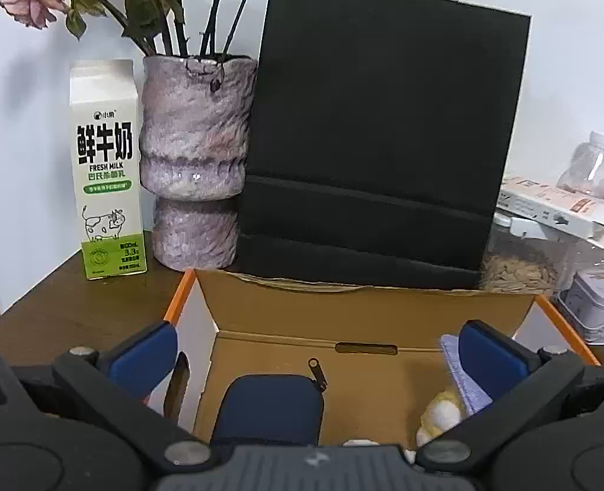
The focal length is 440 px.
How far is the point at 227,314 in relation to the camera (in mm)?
392

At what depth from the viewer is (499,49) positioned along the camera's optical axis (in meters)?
0.346

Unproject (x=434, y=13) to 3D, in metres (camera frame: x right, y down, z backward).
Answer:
(0.121, -0.210, -0.352)

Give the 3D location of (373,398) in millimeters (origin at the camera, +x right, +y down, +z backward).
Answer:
(58, 128, -350)

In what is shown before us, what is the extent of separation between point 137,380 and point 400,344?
0.329 metres

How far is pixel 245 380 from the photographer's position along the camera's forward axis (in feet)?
1.022

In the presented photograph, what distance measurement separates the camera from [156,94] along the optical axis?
0.410m

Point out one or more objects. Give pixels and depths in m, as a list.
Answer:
- black paper bag [380, 139]: 0.408 m
- open cardboard box [368, 312]: 0.391 m
- navy zip case [272, 406]: 0.284 m
- small yellow-white plush [438, 414]: 0.270 m
- milk carton [106, 168]: 0.419 m

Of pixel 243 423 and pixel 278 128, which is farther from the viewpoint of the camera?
pixel 278 128

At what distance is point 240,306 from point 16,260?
0.570 meters

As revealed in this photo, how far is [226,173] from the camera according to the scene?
17.83 inches

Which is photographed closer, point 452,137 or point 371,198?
point 452,137

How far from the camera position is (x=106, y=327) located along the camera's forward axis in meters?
0.394

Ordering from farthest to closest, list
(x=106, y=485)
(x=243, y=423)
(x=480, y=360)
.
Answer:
(x=243, y=423)
(x=480, y=360)
(x=106, y=485)

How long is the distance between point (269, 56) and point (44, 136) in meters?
0.417

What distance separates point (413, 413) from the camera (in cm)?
33.5

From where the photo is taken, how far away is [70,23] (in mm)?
342

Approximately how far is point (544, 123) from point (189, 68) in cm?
41.4
